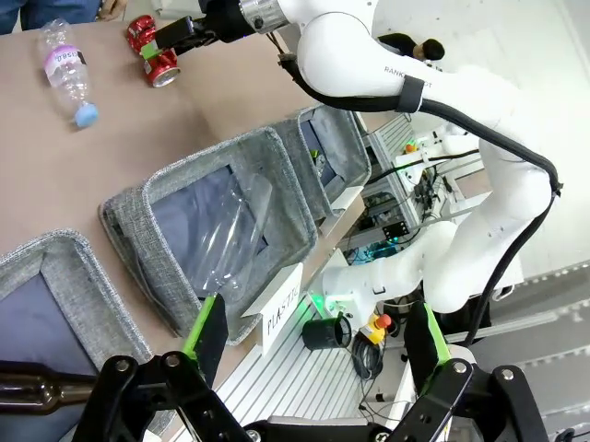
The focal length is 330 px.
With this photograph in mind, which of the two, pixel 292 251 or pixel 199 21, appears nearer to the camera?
pixel 199 21

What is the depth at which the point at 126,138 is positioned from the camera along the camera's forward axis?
0.433 m

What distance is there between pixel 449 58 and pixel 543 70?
34.05 inches

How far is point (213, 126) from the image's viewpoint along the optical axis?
0.579 m

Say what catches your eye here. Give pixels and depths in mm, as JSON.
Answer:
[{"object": "red can", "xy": [157, 60], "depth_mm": 457}]

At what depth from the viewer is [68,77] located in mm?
329

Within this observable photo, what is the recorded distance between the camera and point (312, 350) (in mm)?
848

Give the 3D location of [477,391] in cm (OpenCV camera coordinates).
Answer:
(5.7, 5.2, 8.5)

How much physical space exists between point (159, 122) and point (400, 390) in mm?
1068

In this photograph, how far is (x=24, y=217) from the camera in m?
0.296

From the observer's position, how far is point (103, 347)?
1.031 ft

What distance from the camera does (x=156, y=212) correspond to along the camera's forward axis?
438mm

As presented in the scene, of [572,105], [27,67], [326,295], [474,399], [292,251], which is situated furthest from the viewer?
[572,105]

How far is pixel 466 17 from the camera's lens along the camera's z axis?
7.236ft

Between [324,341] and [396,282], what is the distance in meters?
0.239

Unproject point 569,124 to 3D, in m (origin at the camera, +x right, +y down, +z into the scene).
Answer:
(2.342, -0.864, 2.067)

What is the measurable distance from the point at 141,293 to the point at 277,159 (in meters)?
0.299

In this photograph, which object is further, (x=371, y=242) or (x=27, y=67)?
(x=371, y=242)
